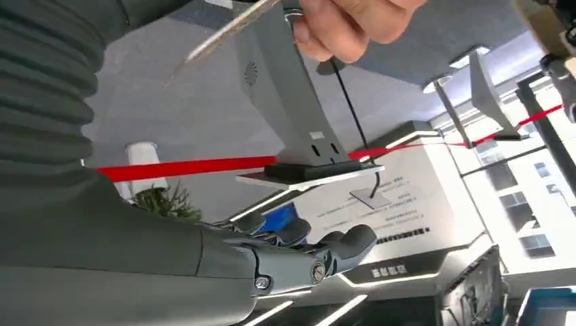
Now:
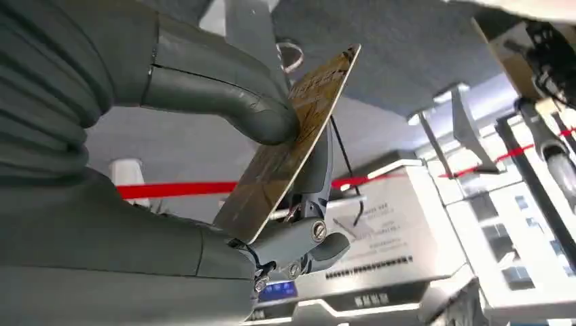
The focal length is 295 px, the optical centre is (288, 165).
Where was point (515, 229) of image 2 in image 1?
[534, 197]
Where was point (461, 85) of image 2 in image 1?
[480, 48]
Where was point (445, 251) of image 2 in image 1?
[462, 221]
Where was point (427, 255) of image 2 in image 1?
[444, 226]
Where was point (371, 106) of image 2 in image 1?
[384, 76]
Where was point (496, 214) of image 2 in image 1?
[515, 183]
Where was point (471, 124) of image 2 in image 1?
[491, 89]
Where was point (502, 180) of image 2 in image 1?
[523, 148]
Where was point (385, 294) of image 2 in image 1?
[402, 265]
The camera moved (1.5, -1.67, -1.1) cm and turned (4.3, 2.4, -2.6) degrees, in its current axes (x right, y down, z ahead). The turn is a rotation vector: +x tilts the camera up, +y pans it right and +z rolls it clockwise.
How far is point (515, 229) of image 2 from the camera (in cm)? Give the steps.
Match in image 1: (534, 197)
Lens distortion: small
Without the rotation = (534, 197) rotated by (-4.3, -2.4, 2.6) degrees = (514, 229)
Disparity in x = 514 - 515 = -1 px, too small to triangulate
Depth ≈ 448.5 cm
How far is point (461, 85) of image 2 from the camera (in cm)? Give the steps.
Match in image 1: (480, 48)
Lens distortion: small
Without the rotation = (480, 48) rotated by (-4.3, -2.4, 2.6) degrees = (463, 84)
Disparity in x = 463 - 461 = 2 px, too small to triangulate
Depth ≈ 313.6 cm
